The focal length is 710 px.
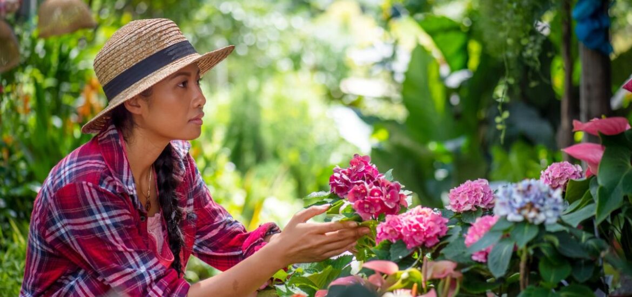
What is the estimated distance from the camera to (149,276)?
175 centimetres

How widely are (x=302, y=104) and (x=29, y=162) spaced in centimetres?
289

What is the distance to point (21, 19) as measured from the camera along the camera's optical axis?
4184 mm

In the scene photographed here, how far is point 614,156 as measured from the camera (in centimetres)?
142

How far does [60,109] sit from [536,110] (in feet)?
10.1

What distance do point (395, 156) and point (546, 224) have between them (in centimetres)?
335

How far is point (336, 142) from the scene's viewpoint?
240 inches

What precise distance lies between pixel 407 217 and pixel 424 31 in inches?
152

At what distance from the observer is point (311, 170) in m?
5.75

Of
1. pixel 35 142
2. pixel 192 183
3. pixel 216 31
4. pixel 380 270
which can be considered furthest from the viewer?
pixel 216 31

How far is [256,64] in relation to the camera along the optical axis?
24.7ft

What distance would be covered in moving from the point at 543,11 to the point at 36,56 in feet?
9.67

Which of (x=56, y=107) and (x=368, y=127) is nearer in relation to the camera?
(x=56, y=107)

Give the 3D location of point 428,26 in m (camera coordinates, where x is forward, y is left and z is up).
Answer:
(5.02, -0.79, 0.86)

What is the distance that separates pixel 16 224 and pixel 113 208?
5.77 feet

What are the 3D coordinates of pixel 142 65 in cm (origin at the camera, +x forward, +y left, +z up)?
(192, 47, 22)

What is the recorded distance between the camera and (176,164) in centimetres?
214

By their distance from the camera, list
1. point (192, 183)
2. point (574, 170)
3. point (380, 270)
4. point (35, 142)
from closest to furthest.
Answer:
point (380, 270) → point (574, 170) → point (192, 183) → point (35, 142)

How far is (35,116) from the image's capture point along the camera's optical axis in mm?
3889

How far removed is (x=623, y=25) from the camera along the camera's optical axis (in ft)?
15.2

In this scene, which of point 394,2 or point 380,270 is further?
point 394,2

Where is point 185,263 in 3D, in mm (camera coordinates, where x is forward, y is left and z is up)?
(2234, 410, -360)

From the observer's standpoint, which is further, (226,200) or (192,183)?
(226,200)
